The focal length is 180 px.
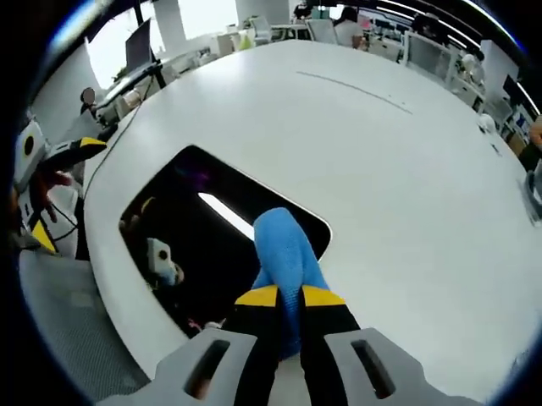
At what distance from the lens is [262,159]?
7.82 inches

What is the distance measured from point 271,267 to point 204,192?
0.111 metres

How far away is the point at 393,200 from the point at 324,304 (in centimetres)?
13.9

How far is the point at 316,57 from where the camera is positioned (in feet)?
1.436

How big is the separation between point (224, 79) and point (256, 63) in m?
0.137

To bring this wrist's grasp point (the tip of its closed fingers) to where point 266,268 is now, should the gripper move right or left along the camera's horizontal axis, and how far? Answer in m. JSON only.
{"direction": "left", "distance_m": 0.021}

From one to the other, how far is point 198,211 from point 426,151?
322mm

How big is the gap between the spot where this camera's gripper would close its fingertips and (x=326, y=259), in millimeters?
32

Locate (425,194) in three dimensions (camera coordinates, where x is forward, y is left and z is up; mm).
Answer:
(164, -175, 15)

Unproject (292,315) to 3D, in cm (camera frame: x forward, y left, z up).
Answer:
(9.2, -0.7, -6.5)

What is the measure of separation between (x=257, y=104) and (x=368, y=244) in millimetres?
268

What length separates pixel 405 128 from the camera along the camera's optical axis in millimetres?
224

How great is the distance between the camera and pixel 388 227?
14.9 cm

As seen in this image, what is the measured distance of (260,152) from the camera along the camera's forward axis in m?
0.205

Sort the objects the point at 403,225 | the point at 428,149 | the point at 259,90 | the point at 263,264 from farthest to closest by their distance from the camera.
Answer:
1. the point at 259,90
2. the point at 428,149
3. the point at 403,225
4. the point at 263,264

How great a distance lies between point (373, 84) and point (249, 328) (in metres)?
0.495

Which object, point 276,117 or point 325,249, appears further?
point 276,117

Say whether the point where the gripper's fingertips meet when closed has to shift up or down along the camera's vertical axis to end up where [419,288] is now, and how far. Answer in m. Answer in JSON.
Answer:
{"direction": "down", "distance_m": 0.021}

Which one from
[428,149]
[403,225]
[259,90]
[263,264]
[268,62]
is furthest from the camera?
[268,62]

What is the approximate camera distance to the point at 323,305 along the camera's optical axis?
3.08 inches

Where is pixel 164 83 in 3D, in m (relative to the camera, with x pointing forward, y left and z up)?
(0.610, 0.595, 0.635)

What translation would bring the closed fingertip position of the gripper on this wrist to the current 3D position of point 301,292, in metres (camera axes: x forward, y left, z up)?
(-0.028, -0.002, 0.003)

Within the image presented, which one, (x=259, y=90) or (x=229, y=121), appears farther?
(x=259, y=90)

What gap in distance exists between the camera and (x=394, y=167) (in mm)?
184

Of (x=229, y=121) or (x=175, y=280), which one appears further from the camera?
(x=229, y=121)

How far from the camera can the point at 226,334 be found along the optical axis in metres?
0.055

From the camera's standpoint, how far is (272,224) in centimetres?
13.5
